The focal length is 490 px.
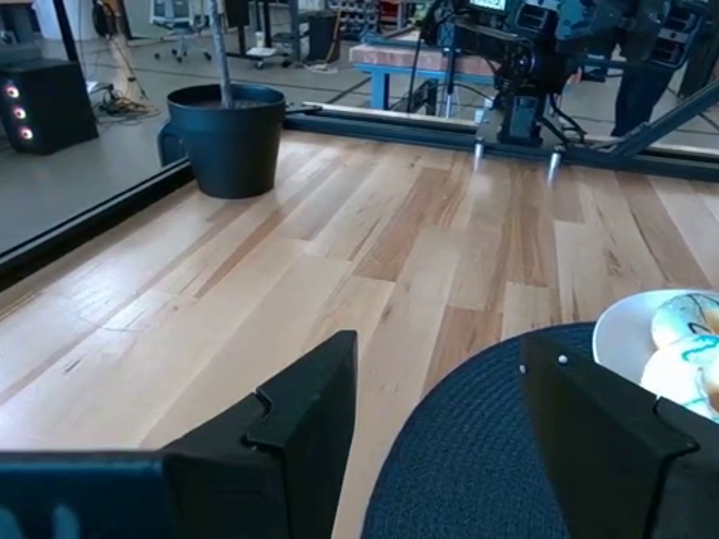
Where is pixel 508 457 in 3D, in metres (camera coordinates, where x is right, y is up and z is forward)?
(0.079, -0.100, 0.250)

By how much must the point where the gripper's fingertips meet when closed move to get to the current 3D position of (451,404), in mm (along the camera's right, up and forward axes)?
(34, -60, 175)

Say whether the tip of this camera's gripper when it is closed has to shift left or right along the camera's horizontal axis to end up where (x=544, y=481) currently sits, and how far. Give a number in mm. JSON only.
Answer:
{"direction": "right", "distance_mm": 73}

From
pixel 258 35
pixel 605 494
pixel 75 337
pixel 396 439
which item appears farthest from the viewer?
pixel 258 35

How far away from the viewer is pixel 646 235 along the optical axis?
1.574 feet

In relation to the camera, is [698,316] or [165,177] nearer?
[698,316]

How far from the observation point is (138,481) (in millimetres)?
36

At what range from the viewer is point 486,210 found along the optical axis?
0.528 m

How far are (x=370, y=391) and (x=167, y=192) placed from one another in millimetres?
373

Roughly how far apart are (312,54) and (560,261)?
178.94 inches

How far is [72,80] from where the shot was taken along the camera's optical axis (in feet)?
11.251

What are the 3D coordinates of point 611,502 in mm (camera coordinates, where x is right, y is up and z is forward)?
(38, -35, 68)

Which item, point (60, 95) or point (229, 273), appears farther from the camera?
point (60, 95)

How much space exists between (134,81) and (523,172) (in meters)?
4.336

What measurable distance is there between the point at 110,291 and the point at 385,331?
0.712 ft

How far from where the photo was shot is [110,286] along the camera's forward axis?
397 millimetres

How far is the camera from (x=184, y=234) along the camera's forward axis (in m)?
0.476

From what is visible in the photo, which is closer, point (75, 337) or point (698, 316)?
point (698, 316)

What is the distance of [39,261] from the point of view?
41.9 cm

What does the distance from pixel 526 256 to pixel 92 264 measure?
0.378 m

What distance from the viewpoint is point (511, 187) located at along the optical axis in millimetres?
587

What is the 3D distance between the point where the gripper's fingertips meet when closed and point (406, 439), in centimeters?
17.1

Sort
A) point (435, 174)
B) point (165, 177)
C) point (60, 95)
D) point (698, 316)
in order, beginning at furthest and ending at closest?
1. point (60, 95)
2. point (435, 174)
3. point (165, 177)
4. point (698, 316)

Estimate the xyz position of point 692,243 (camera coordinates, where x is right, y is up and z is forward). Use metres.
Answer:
(0.344, 0.027, 0.467)

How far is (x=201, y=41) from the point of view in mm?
4981

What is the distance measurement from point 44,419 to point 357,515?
0.184 m

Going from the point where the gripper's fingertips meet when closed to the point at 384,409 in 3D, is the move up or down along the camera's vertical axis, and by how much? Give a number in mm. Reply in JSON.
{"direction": "down", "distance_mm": 62}
